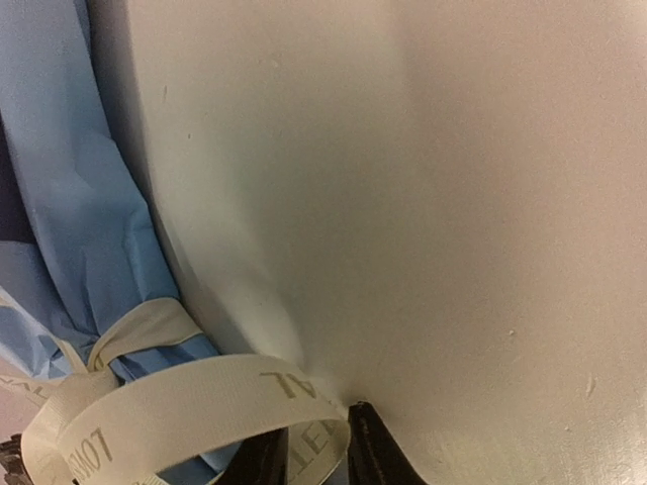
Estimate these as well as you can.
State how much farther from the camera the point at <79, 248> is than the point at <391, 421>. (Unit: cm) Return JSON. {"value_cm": 2.0}
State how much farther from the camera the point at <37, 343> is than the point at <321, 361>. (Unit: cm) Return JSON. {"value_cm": 3.3}
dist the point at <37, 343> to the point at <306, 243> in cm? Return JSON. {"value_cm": 15.5}
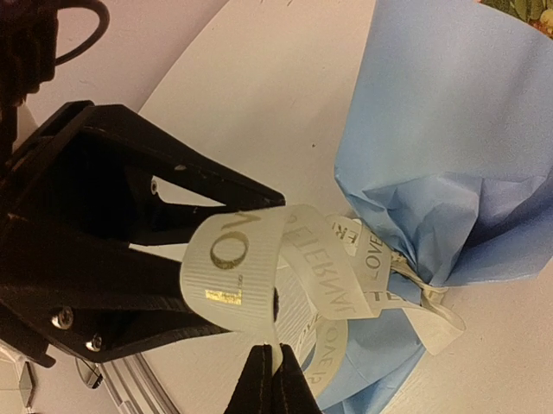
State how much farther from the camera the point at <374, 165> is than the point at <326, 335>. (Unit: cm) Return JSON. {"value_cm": 2.3}
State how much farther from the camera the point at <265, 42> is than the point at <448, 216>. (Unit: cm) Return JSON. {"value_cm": 20.9}
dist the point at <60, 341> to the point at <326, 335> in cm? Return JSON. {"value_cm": 12.1}
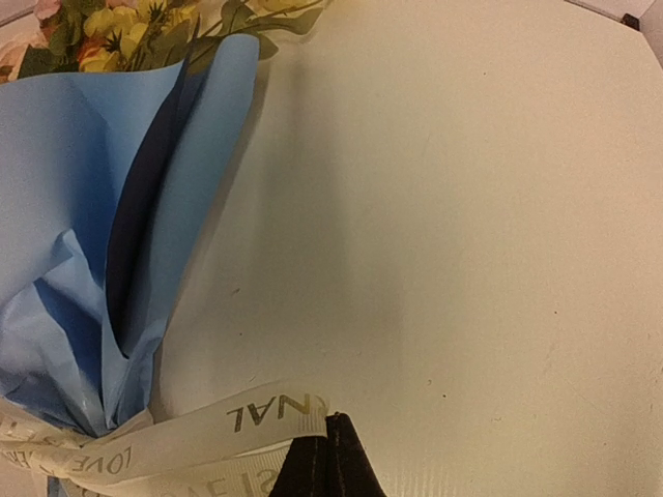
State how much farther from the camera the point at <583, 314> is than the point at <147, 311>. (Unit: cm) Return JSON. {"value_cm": 5.5}
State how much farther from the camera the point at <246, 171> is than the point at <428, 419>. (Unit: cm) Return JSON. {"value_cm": 3.5}
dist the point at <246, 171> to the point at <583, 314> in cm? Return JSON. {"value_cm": 24.6}
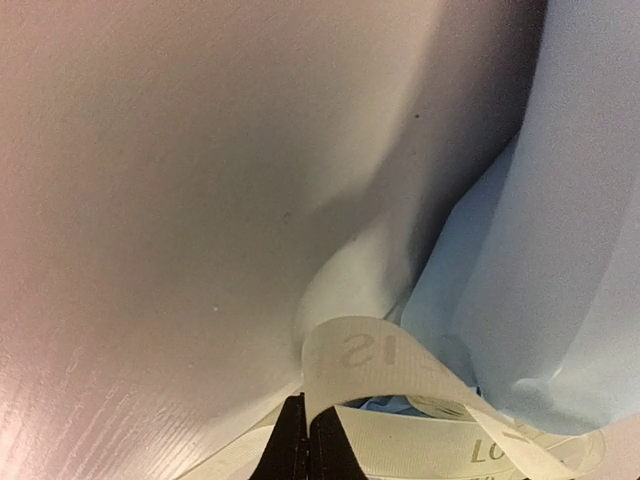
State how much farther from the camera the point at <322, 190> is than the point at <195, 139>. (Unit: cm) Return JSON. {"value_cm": 2.2}
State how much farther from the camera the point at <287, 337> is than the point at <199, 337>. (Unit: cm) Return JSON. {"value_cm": 2.0}
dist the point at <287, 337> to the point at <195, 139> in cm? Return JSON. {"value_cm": 5.9}
